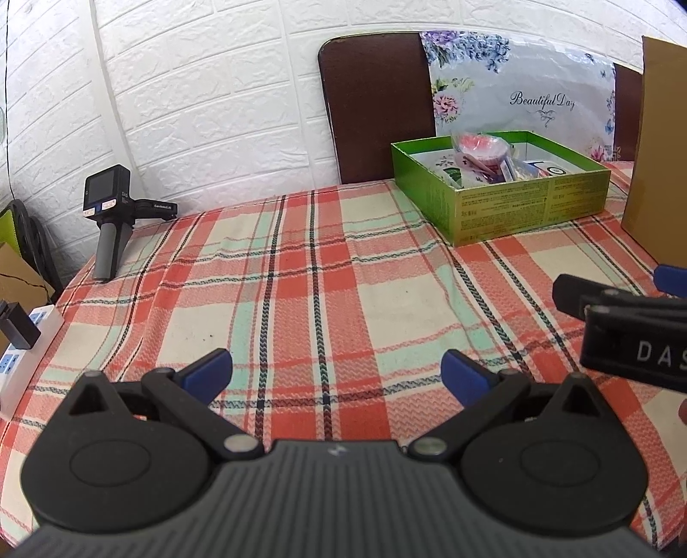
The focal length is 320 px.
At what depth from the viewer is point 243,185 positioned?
0.534 m

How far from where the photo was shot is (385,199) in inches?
17.71

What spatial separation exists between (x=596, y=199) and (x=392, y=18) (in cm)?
40.8

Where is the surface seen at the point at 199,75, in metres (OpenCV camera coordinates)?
(-0.218, -0.325, 0.409)

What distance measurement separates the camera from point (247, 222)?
45.4cm

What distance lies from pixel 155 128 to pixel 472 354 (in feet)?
1.868

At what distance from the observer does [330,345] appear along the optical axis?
0.842 ft

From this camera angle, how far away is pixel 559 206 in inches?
12.55

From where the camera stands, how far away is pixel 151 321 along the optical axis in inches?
11.98

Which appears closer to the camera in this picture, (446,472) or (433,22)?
(446,472)

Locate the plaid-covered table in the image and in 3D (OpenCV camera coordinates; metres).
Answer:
(301,279), at (-0.035, 0.003, 0.330)

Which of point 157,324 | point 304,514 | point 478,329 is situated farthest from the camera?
point 157,324

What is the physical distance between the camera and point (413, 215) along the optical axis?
394mm

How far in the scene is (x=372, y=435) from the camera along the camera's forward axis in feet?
0.617

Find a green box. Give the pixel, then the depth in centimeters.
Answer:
(533, 206), 31.4 centimeters

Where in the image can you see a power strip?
(26, 348)

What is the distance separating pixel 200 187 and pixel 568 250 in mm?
575

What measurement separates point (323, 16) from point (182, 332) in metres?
0.482

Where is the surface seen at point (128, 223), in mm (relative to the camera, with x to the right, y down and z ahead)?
(-351, -89, 458)

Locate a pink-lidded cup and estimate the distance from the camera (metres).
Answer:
(481, 148), 0.371 metres

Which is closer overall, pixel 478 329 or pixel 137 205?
pixel 478 329
